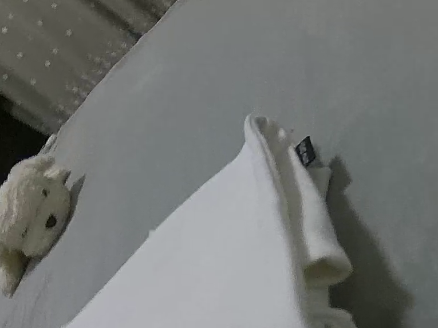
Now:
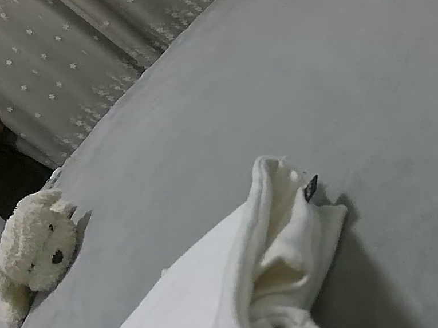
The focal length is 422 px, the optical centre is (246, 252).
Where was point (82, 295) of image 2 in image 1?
[73, 258]
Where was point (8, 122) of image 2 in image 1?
[3, 90]
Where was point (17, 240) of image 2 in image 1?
[10, 205]
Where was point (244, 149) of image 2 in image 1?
[234, 111]
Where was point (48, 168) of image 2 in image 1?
[43, 135]
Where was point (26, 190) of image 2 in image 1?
[20, 156]
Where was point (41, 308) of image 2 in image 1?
[34, 273]
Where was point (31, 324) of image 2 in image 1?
[24, 290]
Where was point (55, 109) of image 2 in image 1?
[50, 75]
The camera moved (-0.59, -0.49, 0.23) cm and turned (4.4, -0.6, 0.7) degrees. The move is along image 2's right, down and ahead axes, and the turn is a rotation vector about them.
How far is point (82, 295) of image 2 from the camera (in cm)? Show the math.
Match in image 1: (73, 258)
Lens distortion: too large to triangulate
Depth ~ 47.0 cm
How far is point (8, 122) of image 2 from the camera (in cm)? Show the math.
Match in image 1: (3, 90)
Lens distortion: too large to triangulate
Depth ~ 247.1 cm
